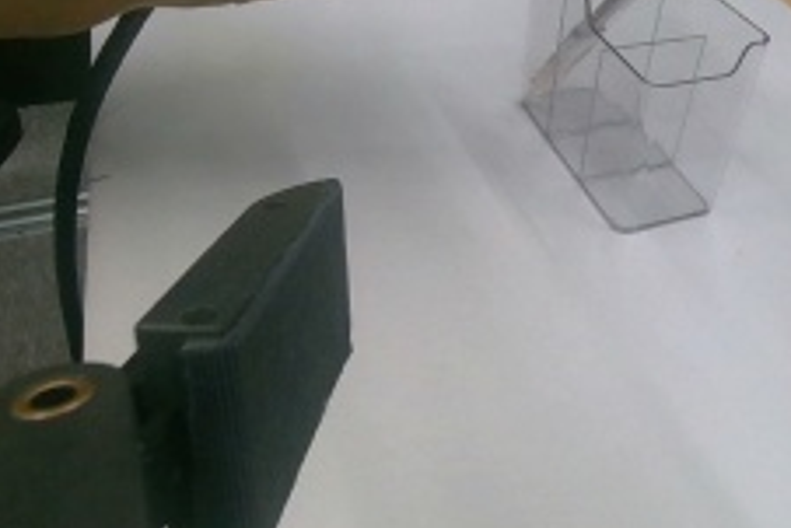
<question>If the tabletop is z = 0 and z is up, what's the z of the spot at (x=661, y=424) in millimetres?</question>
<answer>0 mm</answer>
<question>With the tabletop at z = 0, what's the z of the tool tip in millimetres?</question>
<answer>173 mm</answer>
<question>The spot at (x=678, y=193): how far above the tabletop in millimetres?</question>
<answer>17 mm</answer>
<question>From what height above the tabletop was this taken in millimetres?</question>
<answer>249 mm</answer>
